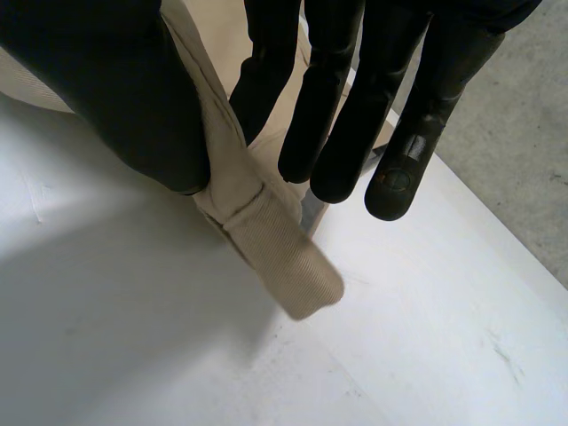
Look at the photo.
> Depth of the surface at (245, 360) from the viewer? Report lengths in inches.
6.0 in
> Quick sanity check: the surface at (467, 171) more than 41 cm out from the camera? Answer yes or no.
yes
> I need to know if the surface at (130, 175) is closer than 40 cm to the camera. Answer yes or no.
yes
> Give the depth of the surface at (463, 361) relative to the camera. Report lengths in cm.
25.4 cm
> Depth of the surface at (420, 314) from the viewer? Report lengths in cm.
25.9 cm
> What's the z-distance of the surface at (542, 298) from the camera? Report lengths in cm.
46.8 cm
